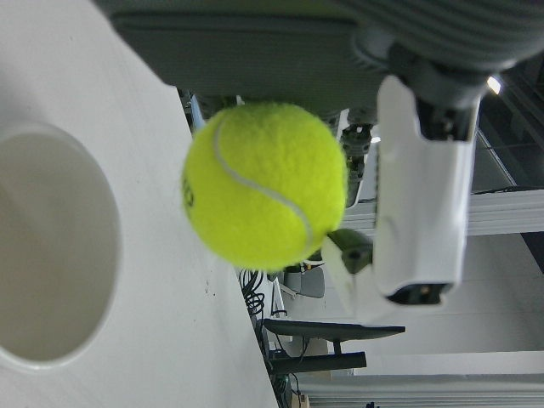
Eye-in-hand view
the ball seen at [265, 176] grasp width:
4.8 centimetres
